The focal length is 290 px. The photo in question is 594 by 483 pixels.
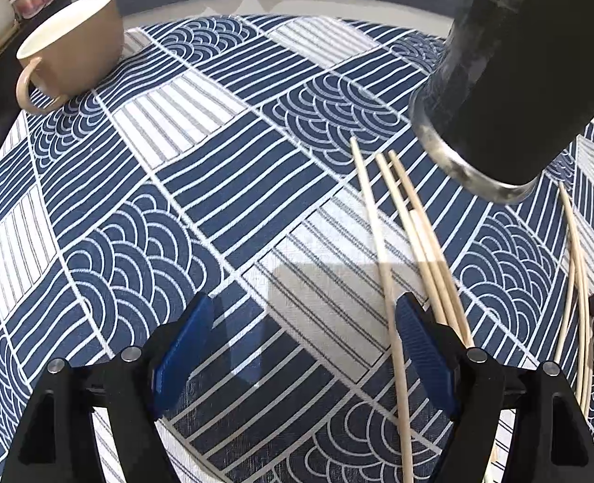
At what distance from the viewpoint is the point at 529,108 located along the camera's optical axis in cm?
9.7

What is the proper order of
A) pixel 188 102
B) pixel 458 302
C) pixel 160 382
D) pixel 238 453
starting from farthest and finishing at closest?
pixel 188 102, pixel 458 302, pixel 238 453, pixel 160 382

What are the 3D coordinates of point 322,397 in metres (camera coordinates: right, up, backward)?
(0.011, -0.069, -0.113)

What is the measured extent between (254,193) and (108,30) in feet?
0.627

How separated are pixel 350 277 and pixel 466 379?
0.075m

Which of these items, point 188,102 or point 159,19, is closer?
point 188,102

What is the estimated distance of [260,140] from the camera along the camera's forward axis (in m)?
0.159

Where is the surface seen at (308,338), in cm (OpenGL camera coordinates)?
(0.5, -4.3, -12.2)

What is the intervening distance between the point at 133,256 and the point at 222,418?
0.089 meters

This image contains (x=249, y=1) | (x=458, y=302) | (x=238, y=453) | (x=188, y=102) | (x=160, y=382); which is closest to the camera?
(x=160, y=382)

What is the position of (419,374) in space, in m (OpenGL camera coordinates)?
(0.042, -0.047, -0.086)

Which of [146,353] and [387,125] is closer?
[146,353]

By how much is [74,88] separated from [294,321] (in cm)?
24.4

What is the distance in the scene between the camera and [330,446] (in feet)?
0.341

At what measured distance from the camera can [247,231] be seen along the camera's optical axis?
0.455ft

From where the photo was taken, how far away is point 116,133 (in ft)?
0.515

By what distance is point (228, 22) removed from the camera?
0.211 m

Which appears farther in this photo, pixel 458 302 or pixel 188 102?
pixel 188 102

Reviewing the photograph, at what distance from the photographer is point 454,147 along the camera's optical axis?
151 millimetres

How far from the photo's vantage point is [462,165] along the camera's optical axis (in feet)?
0.501

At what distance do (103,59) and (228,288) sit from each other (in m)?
0.213

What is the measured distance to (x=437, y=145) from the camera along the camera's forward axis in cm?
16.0

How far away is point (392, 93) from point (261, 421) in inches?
8.69
